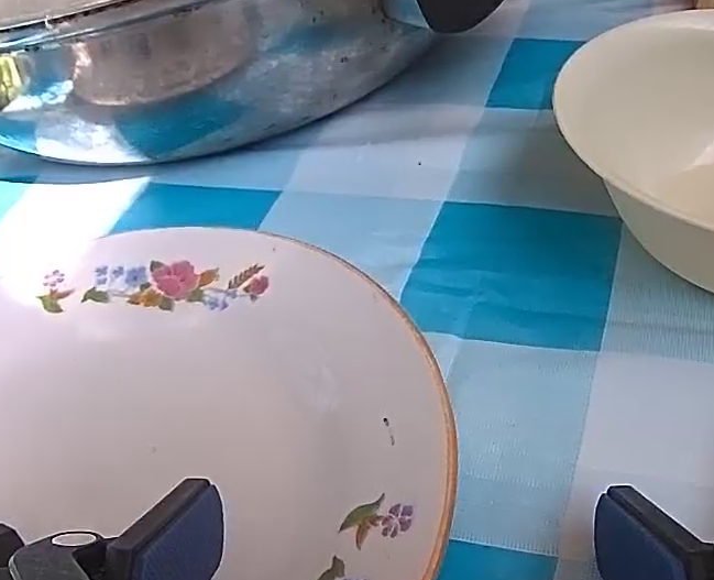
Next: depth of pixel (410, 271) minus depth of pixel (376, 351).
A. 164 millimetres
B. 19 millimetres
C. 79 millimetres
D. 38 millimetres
D. 38 millimetres
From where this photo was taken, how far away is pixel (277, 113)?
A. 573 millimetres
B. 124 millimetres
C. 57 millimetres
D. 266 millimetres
D. 266 millimetres
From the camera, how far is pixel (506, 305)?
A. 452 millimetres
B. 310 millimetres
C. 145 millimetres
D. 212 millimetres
D. 212 millimetres
